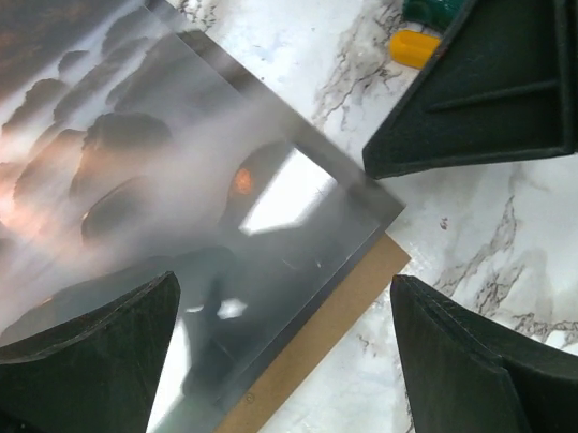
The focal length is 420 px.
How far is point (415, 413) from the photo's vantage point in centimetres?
11.9

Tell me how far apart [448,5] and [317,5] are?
76 millimetres

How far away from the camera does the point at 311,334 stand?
0.700 ft

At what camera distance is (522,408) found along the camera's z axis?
6.1cm

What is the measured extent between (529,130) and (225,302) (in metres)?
0.155

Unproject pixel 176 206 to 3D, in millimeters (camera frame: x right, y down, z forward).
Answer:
(-59, -5, 222)

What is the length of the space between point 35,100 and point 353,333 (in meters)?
0.207

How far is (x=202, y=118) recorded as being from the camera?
0.234m

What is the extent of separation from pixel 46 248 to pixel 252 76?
0.464ft

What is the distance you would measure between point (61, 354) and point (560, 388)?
0.085 meters

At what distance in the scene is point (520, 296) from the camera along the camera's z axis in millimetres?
231

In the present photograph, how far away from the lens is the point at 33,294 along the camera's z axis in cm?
20.5

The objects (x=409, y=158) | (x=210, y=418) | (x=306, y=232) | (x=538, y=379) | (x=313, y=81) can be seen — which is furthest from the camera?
(x=313, y=81)

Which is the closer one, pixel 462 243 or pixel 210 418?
pixel 210 418

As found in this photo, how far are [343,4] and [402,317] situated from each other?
206 millimetres

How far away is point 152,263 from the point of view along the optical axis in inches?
8.42

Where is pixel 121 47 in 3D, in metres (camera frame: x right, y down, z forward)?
(-0.092, -0.093, 0.239)

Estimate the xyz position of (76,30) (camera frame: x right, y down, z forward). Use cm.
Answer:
(-11.7, -10.2, 23.8)

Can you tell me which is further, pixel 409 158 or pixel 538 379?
pixel 409 158

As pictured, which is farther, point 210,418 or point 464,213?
point 464,213

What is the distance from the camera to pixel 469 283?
22.9 centimetres

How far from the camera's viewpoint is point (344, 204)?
232mm

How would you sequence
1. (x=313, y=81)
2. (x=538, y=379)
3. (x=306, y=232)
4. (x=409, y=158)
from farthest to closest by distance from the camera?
(x=313, y=81)
(x=306, y=232)
(x=409, y=158)
(x=538, y=379)
